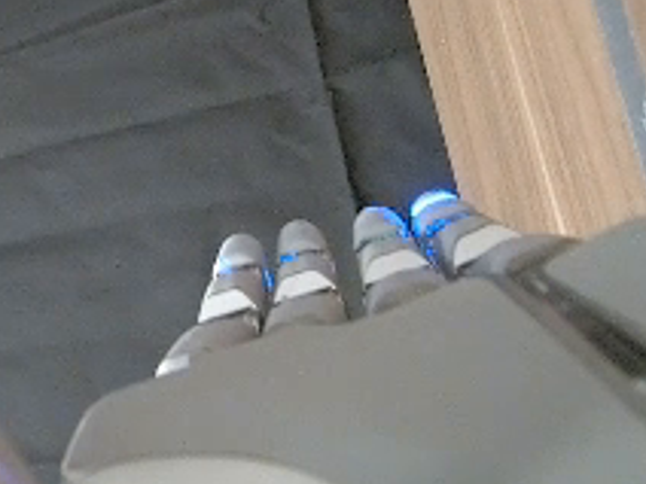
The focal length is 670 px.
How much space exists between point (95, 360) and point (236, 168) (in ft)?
0.727

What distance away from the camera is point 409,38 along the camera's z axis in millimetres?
611

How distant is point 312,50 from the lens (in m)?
0.618

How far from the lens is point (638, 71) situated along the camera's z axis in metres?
0.267

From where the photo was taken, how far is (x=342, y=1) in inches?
24.12

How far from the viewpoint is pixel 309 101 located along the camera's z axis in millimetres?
621

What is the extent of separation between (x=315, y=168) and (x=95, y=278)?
0.232 metres

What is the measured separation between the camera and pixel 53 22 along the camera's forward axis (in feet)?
2.070

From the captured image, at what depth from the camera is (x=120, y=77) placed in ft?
2.071

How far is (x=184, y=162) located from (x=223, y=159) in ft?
0.126

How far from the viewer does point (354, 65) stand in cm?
61.6

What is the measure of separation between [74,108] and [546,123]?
449mm

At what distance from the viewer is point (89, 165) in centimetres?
63.7

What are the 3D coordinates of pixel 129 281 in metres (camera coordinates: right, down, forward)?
(-0.186, 0.037, 0.642)

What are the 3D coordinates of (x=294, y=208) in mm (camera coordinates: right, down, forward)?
(-30, -28, 629)

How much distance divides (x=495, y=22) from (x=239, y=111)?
29.8 cm

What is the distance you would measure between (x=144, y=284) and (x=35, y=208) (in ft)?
0.446

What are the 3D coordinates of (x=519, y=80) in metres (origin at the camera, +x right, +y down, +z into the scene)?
(0.089, -0.074, 0.367)
